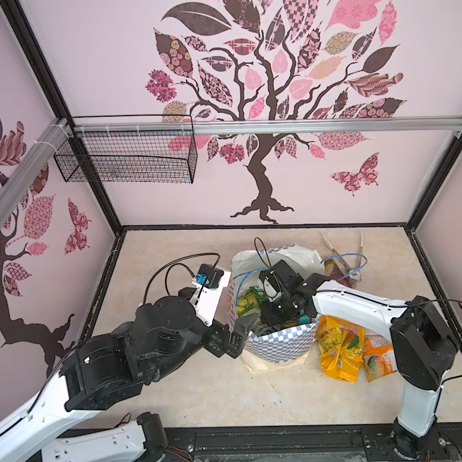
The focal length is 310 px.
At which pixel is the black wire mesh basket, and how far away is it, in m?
(135, 146), 0.957 m
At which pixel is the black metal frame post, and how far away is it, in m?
(36, 52), 0.768 m
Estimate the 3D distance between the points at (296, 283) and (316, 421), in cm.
37.8
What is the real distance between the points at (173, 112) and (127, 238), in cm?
53.3
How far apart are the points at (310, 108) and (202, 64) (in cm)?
32.7
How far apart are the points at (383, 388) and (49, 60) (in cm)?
123.9
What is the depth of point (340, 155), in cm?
105.3
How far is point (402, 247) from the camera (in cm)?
117.6
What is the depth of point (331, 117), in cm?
94.9
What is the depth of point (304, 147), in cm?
103.2
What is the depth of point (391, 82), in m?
0.864
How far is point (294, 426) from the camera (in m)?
0.793
